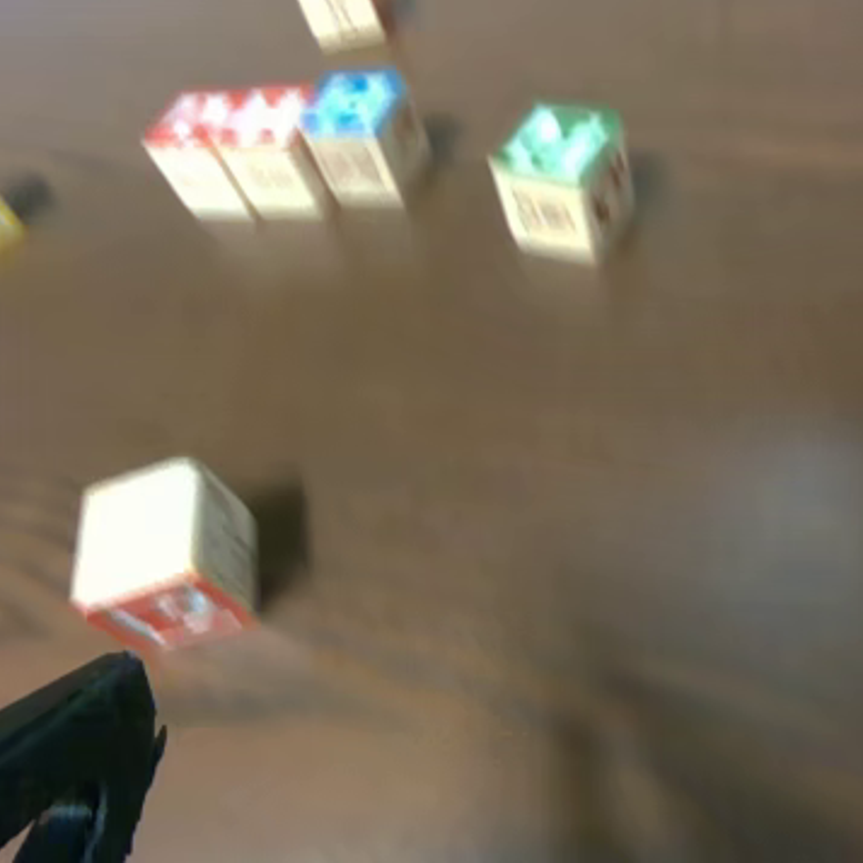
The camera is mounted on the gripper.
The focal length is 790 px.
end-effector offset to the green block at (566, 136) - 11 millimetres right, then 53 millimetres up, then 168 millimetres forward
